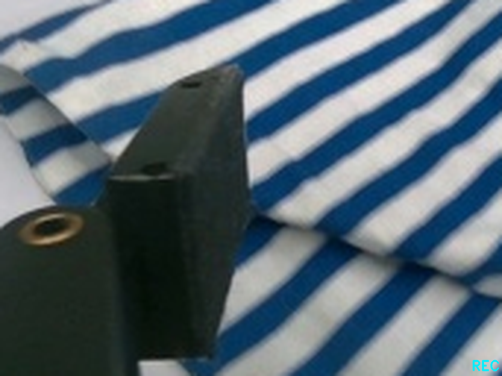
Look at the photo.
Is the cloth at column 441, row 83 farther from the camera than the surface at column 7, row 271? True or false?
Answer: true
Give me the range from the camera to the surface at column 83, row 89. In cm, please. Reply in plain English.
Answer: 18.7 cm or so.
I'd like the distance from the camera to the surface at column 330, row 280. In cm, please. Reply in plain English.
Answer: The depth is 17.1 cm.
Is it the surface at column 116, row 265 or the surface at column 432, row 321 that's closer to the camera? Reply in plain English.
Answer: Should be the surface at column 116, row 265.
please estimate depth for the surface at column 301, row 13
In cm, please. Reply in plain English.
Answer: Looks like 20.3 cm.
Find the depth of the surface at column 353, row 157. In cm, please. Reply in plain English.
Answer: Close to 17.7 cm.
